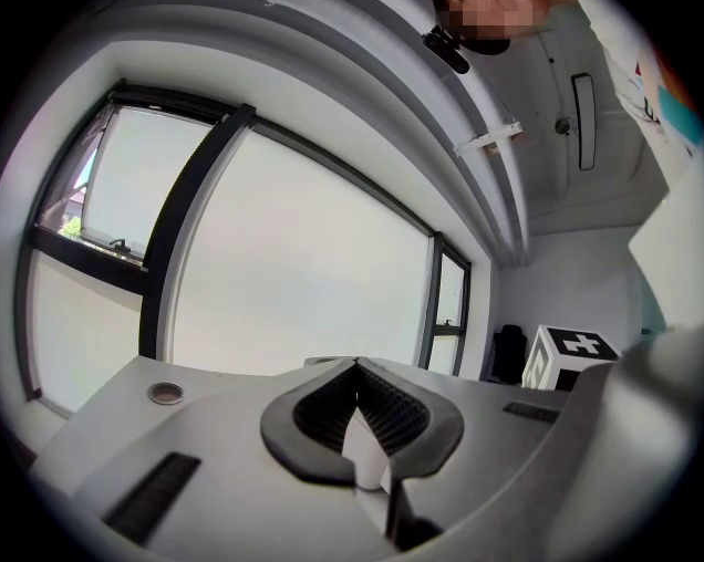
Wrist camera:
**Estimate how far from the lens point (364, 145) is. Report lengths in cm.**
Approximately 71.4 cm

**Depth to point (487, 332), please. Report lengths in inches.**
Approximately 62.0 in

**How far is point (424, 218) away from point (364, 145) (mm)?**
Approximately 778 mm

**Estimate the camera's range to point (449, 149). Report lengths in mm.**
Approximately 802 mm

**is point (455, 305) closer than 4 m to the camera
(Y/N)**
Y

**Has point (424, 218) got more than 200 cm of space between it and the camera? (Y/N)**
N

